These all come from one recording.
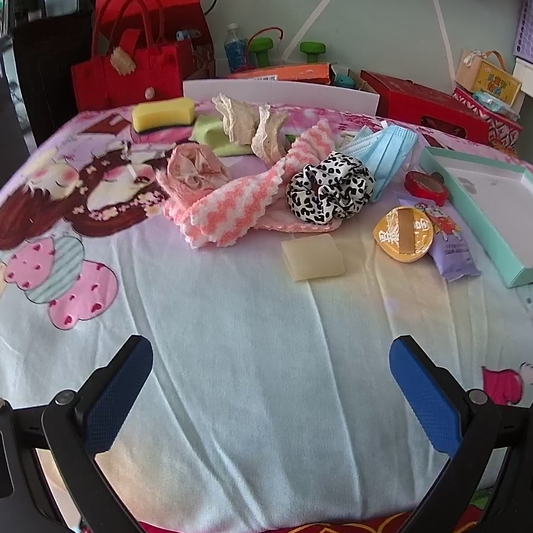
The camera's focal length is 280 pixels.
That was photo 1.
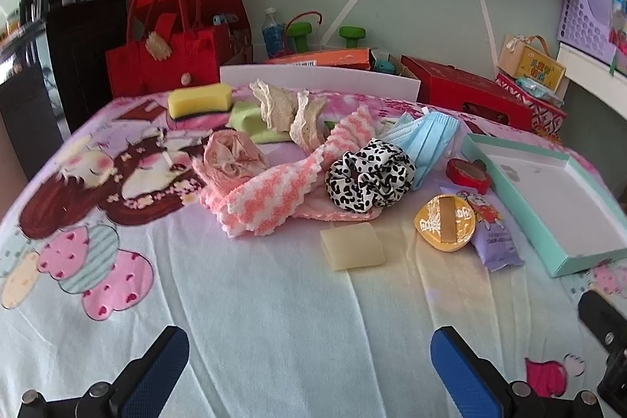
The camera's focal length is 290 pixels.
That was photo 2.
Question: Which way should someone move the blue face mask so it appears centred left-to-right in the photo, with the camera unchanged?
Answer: left

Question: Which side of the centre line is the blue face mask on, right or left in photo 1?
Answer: right

